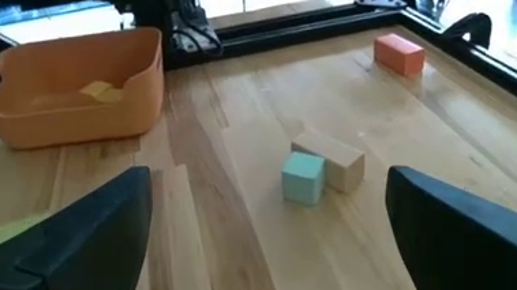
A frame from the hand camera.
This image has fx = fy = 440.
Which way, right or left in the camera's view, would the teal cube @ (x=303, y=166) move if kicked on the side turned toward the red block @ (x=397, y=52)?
left
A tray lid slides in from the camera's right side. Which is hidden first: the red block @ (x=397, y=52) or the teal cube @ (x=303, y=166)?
the red block
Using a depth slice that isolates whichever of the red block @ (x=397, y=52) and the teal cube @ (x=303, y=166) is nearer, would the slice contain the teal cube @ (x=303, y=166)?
yes
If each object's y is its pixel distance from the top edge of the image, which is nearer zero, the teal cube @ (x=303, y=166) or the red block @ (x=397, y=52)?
the red block
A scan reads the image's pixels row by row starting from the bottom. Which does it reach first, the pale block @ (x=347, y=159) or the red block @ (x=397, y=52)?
the pale block
